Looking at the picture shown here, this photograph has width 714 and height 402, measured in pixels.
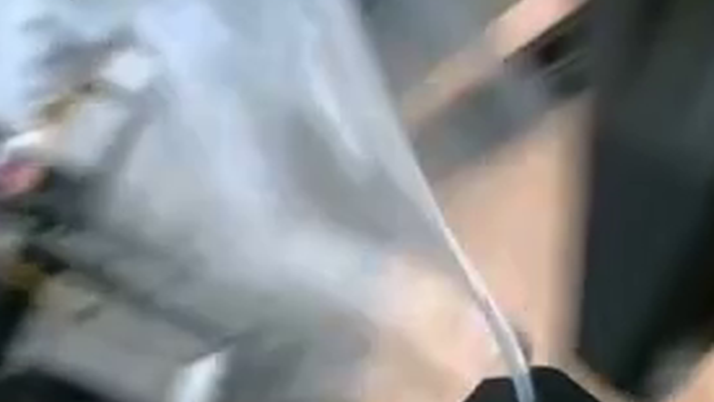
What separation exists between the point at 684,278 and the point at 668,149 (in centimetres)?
1.6

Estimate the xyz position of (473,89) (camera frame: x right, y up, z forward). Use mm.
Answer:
(106, 99, 756)

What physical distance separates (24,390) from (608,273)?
2.944 metres

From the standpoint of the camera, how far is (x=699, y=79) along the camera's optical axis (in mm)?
100

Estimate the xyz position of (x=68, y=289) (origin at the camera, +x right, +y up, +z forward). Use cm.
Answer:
(-97.5, -30.8, 298.0)

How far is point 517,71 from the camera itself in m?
0.698

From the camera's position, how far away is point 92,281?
120.29 inches

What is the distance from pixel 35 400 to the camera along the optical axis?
2783mm

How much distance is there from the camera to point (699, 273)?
0.101 m

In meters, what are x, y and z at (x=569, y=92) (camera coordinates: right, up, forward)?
(0.157, 0.080, 0.613)

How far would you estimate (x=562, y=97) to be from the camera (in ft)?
2.056

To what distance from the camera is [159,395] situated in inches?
123.03

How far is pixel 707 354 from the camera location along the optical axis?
0.111 metres

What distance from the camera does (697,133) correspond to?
10.0cm
